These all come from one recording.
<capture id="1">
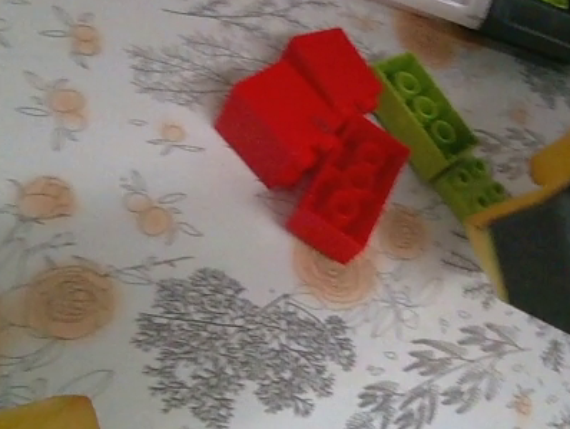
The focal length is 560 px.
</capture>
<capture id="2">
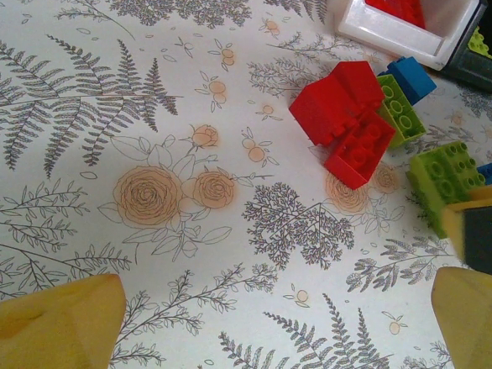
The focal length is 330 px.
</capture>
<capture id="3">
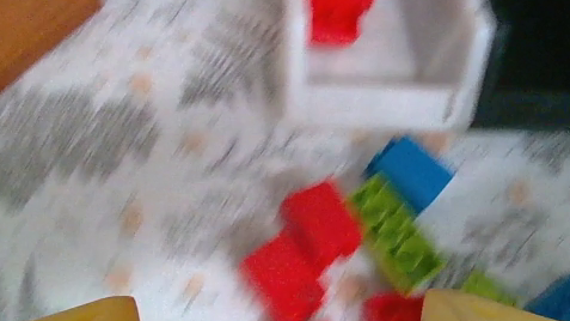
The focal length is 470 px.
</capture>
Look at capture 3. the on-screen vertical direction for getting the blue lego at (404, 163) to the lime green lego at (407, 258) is down
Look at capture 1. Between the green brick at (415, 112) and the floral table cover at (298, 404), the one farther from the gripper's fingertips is the green brick.
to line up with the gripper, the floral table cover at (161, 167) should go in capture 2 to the right.
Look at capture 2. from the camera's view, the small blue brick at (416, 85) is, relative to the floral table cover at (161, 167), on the right.
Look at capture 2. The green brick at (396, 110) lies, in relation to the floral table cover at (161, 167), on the right side of it in the image.
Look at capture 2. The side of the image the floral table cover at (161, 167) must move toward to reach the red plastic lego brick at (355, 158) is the right.
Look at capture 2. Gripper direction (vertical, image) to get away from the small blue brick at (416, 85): down.
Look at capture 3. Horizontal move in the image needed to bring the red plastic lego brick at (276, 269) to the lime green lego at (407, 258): right.
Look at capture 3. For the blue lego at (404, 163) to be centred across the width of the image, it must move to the left.
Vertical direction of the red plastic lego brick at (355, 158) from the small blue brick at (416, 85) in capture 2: down
